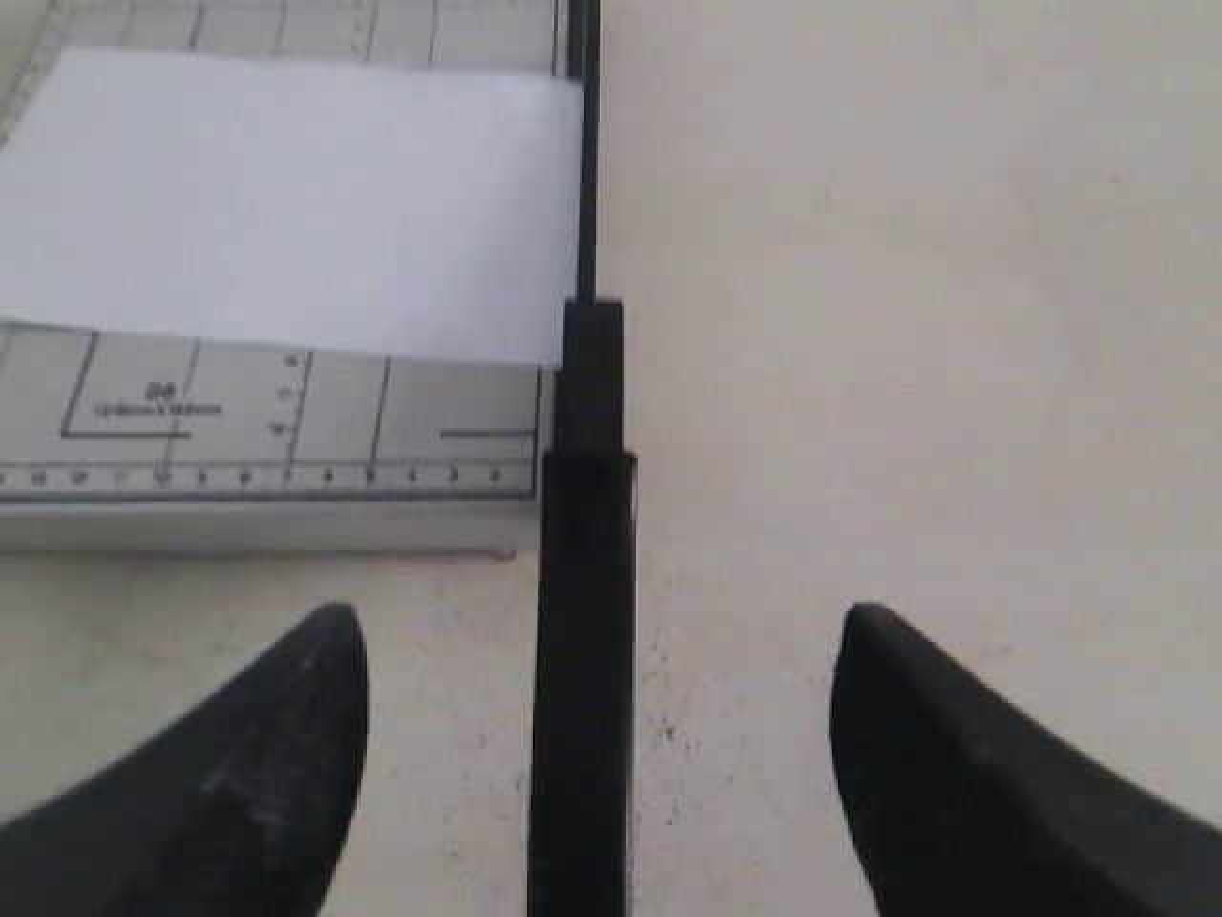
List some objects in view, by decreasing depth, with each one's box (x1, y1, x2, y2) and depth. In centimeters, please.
white paper sheet: [0, 50, 580, 365]; 27.4 cm
paper cutter: [0, 0, 569, 554]; 23.6 cm

